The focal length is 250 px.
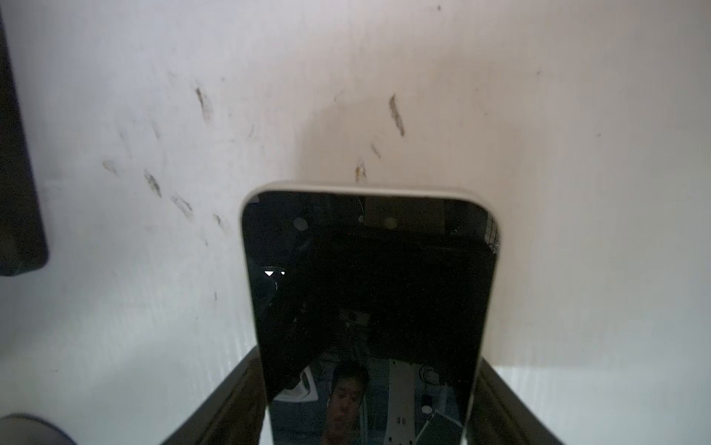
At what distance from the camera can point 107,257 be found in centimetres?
10.4

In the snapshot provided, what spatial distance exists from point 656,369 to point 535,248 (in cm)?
6.3

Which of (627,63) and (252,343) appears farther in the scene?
(252,343)

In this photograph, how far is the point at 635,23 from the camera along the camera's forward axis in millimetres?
74

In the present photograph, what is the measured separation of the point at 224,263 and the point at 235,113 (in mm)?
54

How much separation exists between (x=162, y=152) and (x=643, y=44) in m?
0.164

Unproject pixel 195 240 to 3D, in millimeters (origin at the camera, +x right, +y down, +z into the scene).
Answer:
(-67, 9, 99)

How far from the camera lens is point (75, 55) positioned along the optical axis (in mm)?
91

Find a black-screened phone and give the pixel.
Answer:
[365, 277]

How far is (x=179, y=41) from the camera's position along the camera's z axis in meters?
0.086

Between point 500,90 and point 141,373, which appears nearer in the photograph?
point 500,90

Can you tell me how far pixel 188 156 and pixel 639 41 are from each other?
0.153 m

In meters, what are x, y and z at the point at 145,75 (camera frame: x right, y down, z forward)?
(-0.079, -0.047, 0.090)

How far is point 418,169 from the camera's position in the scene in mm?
87

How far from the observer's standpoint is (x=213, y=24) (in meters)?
0.084

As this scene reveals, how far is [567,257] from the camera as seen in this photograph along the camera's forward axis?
0.287ft

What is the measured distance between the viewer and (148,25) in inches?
3.41
